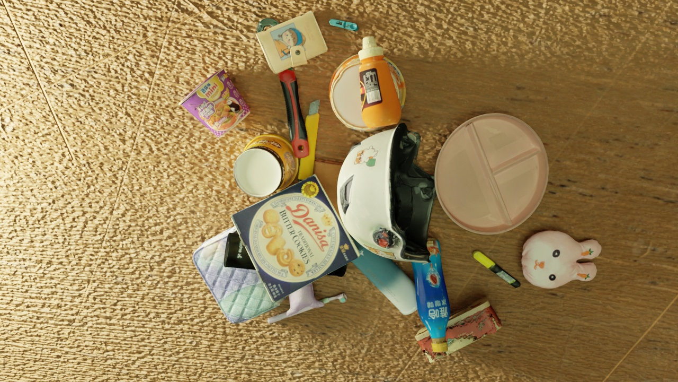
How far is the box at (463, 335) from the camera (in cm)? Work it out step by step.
Edge pixels: (420, 348), (495, 312)
True size parallel to the image plane ≈ 17.1 cm
Size in pixels = √((495 - 420)² + (348 - 312)²) = 83 px
Focal length ≈ 490 px
Depth = focal length · true size / size in pixels = 490 · 17.1 / 83 = 101.0 cm
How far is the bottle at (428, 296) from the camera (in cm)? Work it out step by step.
Edge pixels: (429, 239), (443, 353)
True size parallel to the image plane ≈ 22.7 cm
Size in pixels = √((443 - 429)² + (353 - 239)²) = 115 px
Depth = focal length · true size / size in pixels = 490 · 22.7 / 115 = 96.7 cm
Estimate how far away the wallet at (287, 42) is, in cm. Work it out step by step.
Edge pixels: (264, 55), (321, 31)
True size parallel to the image plane ≈ 11.6 cm
Size in pixels = √((321 - 264)² + (55 - 31)²) = 62 px
Depth = focal length · true size / size in pixels = 490 · 11.6 / 62 = 91.7 cm
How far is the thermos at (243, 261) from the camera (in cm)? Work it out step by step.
Edge pixels: (224, 255), (347, 266)
True size parallel to the image plane ≈ 25.1 cm
Size in pixels = √((347 - 224)² + (266 - 255)²) = 123 px
Depth = focal length · true size / size in pixels = 490 · 25.1 / 123 = 100.0 cm
